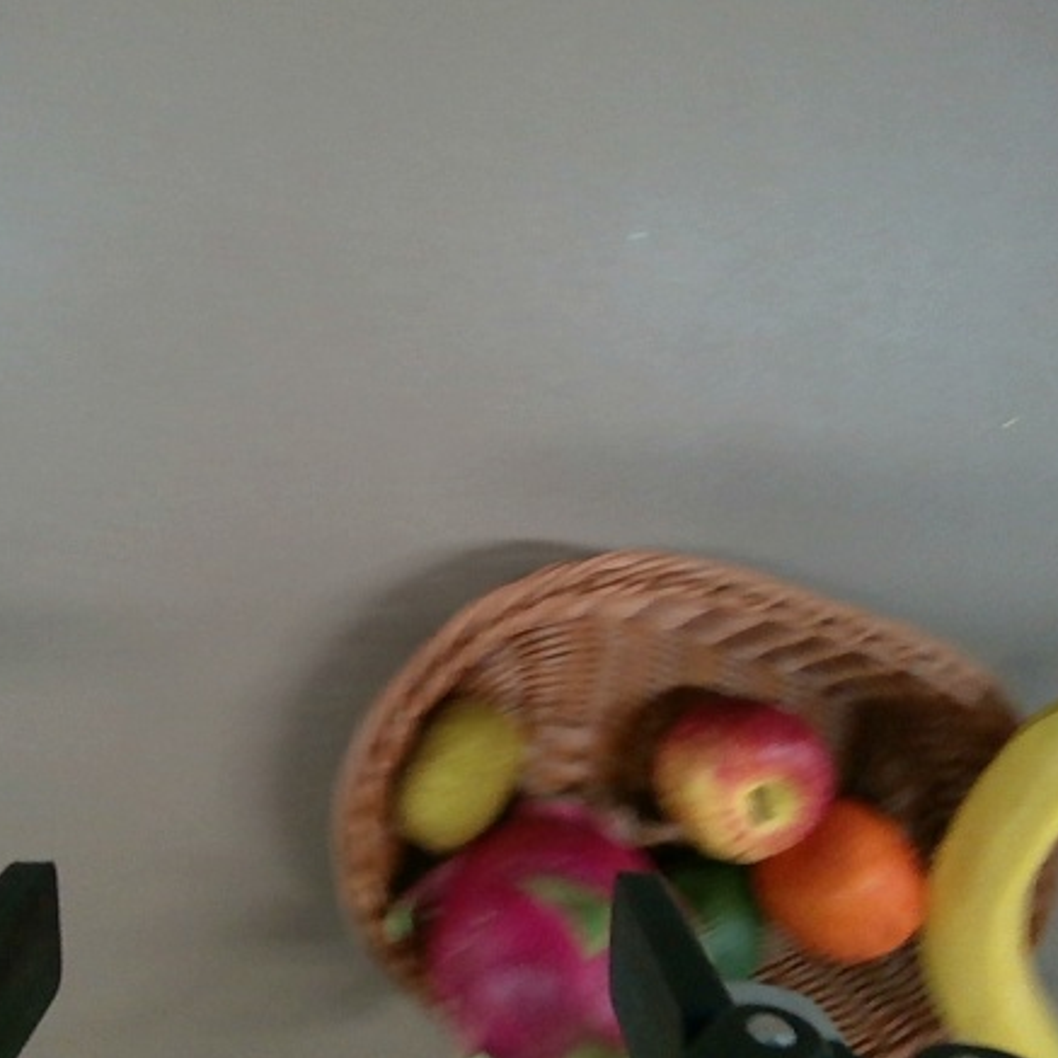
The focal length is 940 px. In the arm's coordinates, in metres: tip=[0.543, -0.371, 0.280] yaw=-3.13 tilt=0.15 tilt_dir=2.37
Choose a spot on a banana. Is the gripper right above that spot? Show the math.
Banana: at (1056, 759)
Spot straight below the gripper: (309, 591)
Offset right in the image ≈ 0.305 m
Offset up in the image ≈ -0.065 m
Image right, in the arm's axes = (cos(yaw), sin(yaw)) = (cos(-3.13), sin(-3.13)) = (-1.000, -0.012)
Image up, in the arm's axes = (-sin(yaw), cos(yaw)) = (0.012, -1.000)
Move = offset right × image right + offset up × image up = 0.305 × (-1.000, -0.012) + (-0.065) × (0.012, -1.000) = (-0.306, 0.061) m
Goal = tip + move = (0.543, -0.371) + (-0.306, 0.061) = (0.237, -0.310) m
Distance to move = √((-0.306)² + 0.061²) = 0.312 m
Lined up (within 0.02 m)? 0.312 ≥ 0.02, so no
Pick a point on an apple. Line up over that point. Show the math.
Apple: at (744, 775)
Spot straight below the gripper: (309, 591)
Offset right in the image ≈ 0.180 m
Offset up in the image ≈ -0.073 m
Image right, in the arm's axes = (cos(yaw), sin(yaw)) = (cos(-3.13), sin(-3.13)) = (-1.000, -0.012)
Image up, in the arm's axes = (-sin(yaw), cos(yaw)) = (0.012, -1.000)
Move = offset right × image right + offset up × image up = 0.180 × (-1.000, -0.012) + (-0.073) × (0.012, -1.000) = (-0.181, 0.071) m
Goal = tip + move = (0.543, -0.371) + (-0.181, 0.071) = (0.362, -0.300) m
Distance to move = √((-0.181)² + 0.071²) = 0.194 m
Lined up before moving (within 0.02 m)? 0.194 ≥ 0.02, so no
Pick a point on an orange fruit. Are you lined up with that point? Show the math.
Orange fruit: at (841, 892)
Spot straight below the gripper: (309, 591)
Offset right in the image ≈ 0.225 m
Offset up in the image ≈ -0.128 m
Image right, in the arm's axes = (cos(yaw), sin(yaw)) = (cos(-3.13), sin(-3.13)) = (-1.000, -0.012)
Image up, in the arm's axes = (-sin(yaw), cos(yaw)) = (0.012, -1.000)
Move = offset right × image right + offset up × image up = 0.225 × (-1.000, -0.012) + (-0.128) × (0.012, -1.000) = (-0.227, 0.125) m
Goal = tip + move = (0.543, -0.371) + (-0.227, 0.125) = (0.316, -0.246) m
Distance to move = √((-0.227)² + 0.125²) = 0.259 m
Lined up (within 0.02 m)? 0.259 ≥ 0.02, so no
